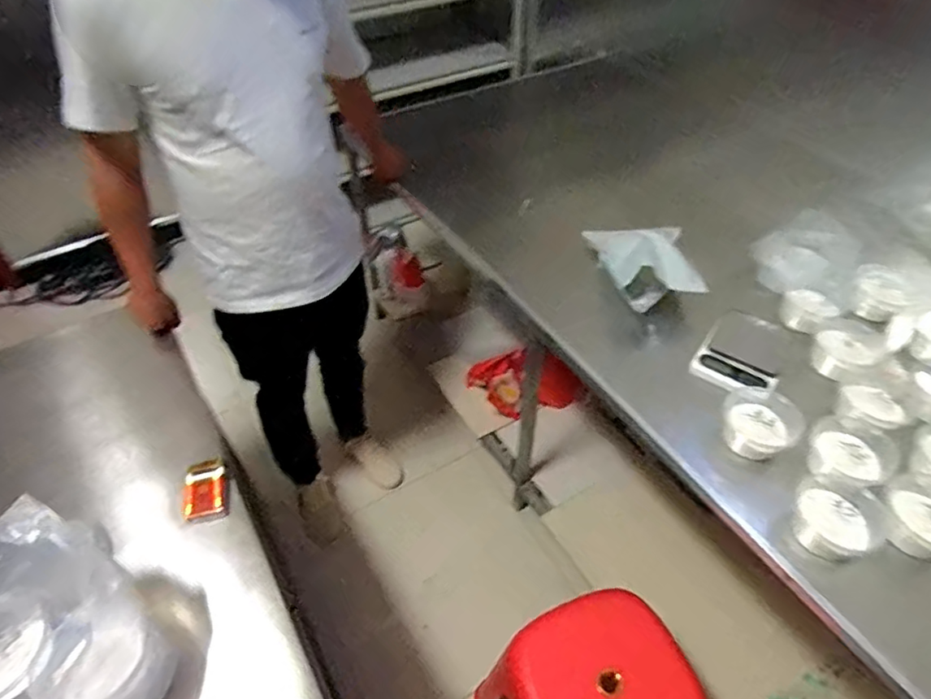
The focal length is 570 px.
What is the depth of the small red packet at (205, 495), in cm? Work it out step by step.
Edge pixels: (206, 461), (205, 521)
True span ≈ 9.4 cm
Apparent span = √((206 - 205)² + (521 - 461)²) = 60 px
Distance from the camera = focal length × true span / apparent span = 570 × 9.4 / 60 = 89.3 cm
